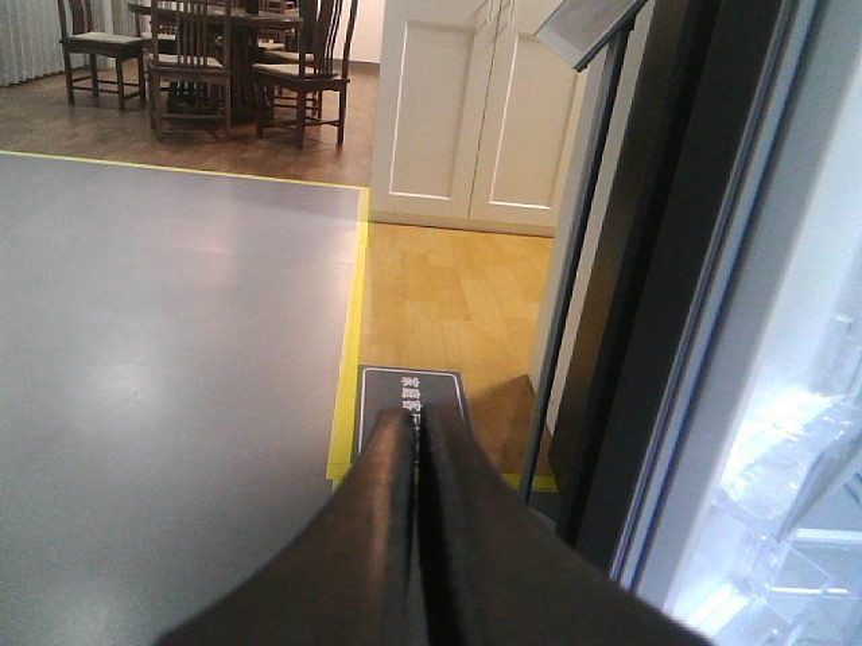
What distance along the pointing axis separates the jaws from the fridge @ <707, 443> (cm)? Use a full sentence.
The fridge @ <707, 443> lies ahead of the gripper tips, along the gripper axis, by 30.5 cm.

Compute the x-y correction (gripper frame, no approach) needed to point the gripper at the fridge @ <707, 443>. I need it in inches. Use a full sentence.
It's 8.5 in to the right and 8.1 in down in the gripper's frame.

